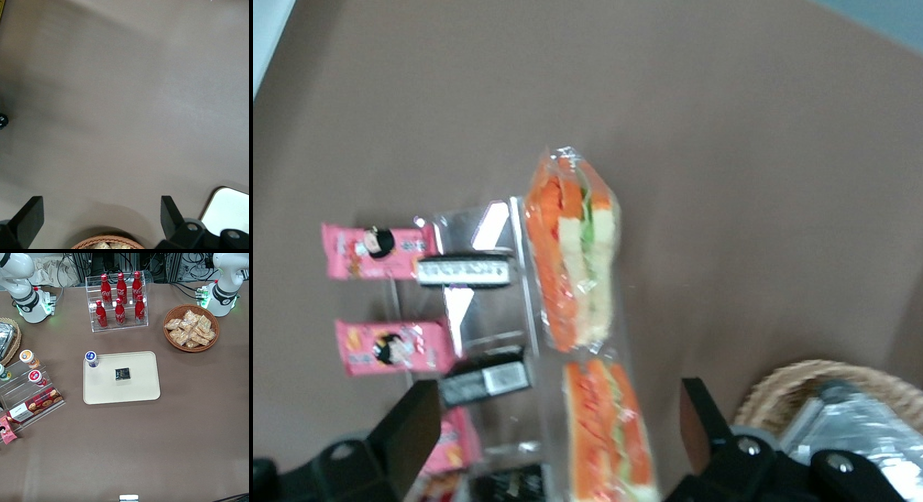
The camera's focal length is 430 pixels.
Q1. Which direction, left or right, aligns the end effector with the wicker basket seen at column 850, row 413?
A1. The wicker basket seen at column 850, row 413? right.

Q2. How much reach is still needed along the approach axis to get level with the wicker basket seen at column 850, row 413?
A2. That'd be 0.256 m.

